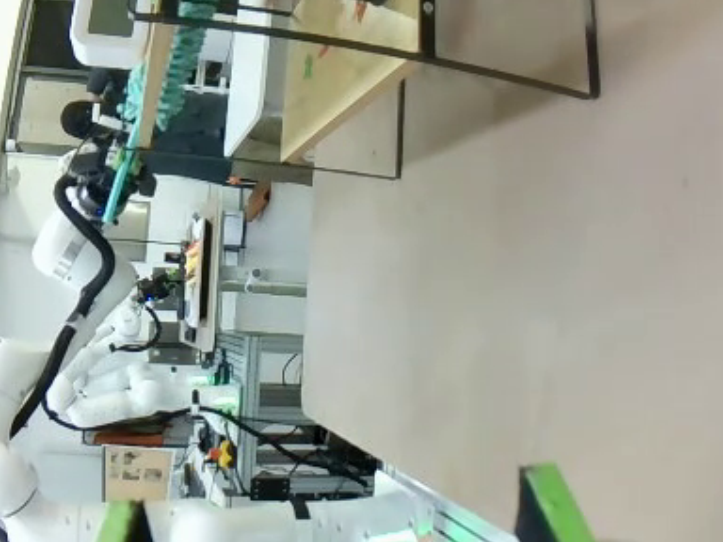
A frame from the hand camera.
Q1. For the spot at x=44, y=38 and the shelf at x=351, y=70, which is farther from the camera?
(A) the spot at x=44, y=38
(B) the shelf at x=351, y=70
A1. A

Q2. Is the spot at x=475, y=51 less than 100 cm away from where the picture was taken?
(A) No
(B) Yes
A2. B

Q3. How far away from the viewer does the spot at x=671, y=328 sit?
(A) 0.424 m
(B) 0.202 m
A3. A

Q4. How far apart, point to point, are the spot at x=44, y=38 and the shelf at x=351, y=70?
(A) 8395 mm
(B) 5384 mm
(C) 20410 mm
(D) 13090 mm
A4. B

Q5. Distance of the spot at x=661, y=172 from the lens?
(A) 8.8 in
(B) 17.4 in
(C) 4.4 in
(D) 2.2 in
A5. B

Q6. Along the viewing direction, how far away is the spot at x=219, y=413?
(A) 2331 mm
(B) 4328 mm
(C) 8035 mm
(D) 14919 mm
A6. A

